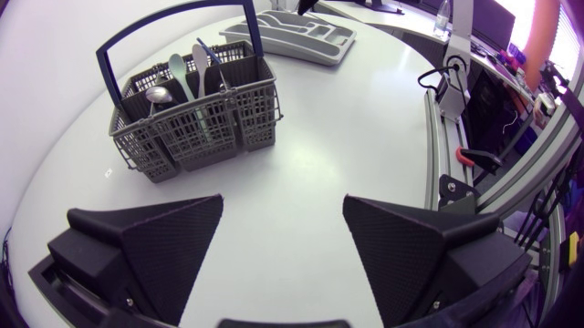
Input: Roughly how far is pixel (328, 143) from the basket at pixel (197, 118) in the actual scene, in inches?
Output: 7.9in.
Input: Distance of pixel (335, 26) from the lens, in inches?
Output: 23.3in.
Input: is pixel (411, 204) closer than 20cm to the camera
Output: Nope.
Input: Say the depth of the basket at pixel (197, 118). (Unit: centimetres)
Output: 22.7cm.
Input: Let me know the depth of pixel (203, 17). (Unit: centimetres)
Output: 76.3cm.
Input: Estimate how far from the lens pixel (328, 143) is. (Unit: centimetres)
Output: 32.4cm.
